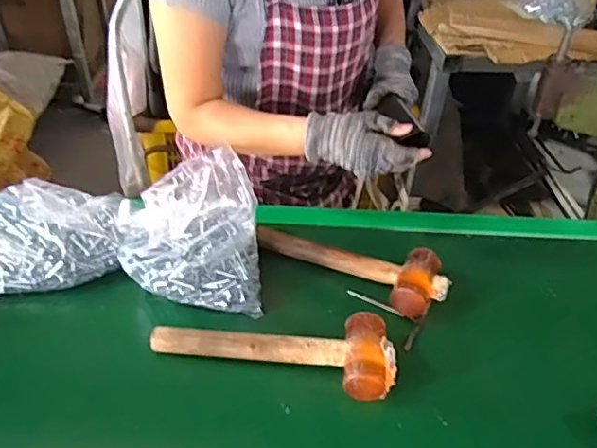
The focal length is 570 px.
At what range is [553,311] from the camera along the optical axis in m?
0.74

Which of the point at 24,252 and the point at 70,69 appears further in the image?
the point at 70,69

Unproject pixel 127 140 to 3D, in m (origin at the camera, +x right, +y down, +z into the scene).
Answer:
(-0.431, -0.210, 1.429)

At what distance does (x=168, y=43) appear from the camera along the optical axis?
76.1 cm

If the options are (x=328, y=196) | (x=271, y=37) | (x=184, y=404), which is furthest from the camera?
(x=328, y=196)

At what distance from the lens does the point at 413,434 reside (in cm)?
61.8

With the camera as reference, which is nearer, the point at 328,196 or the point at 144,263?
the point at 144,263

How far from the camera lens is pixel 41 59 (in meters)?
2.23

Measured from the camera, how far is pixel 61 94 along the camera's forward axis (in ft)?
8.47

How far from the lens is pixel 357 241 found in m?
0.88

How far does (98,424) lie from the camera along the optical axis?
0.62m

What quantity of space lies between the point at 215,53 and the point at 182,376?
42.3cm

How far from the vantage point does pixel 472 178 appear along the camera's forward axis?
7.202 ft

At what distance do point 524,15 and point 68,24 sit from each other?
1.77 m

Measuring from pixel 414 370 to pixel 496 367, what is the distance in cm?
9.9

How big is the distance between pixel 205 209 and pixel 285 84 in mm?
262

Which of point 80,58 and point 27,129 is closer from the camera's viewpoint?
point 27,129

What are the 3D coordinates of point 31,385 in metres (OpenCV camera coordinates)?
(-0.313, 0.190, 0.668)

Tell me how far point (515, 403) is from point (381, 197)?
1036 millimetres

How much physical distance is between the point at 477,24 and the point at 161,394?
115.8 cm

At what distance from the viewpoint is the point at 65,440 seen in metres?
0.61

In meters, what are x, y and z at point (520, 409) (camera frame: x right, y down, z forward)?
(0.253, 0.211, 0.643)

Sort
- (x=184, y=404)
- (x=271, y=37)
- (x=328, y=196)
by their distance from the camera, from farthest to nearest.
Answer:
(x=328, y=196)
(x=271, y=37)
(x=184, y=404)
